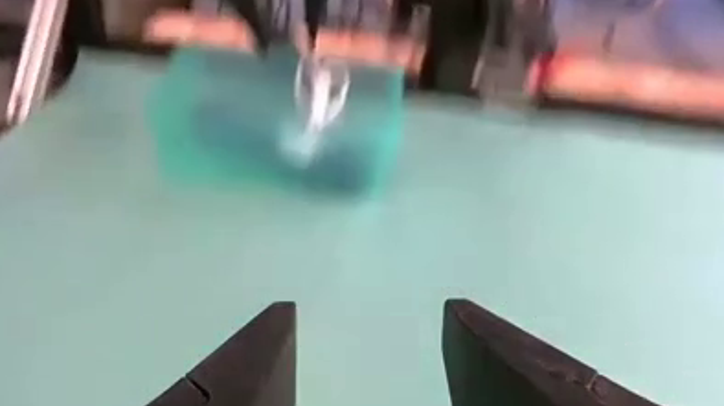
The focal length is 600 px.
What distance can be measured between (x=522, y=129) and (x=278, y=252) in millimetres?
280

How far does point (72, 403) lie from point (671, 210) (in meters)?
0.428

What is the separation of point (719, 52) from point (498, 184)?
338.6 cm

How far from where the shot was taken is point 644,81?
0.648 meters

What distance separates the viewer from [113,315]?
12.78 inches

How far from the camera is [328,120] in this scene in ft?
1.371

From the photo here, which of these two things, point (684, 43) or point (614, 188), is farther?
point (684, 43)

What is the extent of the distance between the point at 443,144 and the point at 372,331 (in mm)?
231

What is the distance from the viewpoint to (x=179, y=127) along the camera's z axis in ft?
1.378

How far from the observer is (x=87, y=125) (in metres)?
0.494

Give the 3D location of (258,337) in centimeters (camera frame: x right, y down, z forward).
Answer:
(-1.5, 2.0, 8.6)

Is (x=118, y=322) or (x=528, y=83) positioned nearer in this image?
(x=118, y=322)

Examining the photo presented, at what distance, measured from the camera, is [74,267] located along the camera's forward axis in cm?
35.2

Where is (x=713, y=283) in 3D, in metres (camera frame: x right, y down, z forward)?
(0.227, 0.053, 0.396)

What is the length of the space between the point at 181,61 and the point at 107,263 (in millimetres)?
191

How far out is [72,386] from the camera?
0.928 ft

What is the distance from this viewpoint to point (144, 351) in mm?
306

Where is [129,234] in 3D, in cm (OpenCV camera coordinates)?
(-15.3, 2.0, 38.4)

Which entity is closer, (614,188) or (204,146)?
(204,146)

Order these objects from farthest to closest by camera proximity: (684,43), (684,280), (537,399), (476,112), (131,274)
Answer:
(684,43), (476,112), (684,280), (131,274), (537,399)

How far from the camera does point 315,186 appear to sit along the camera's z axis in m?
0.440

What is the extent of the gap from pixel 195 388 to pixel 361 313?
0.280m

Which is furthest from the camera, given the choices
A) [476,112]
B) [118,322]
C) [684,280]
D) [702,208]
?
[476,112]
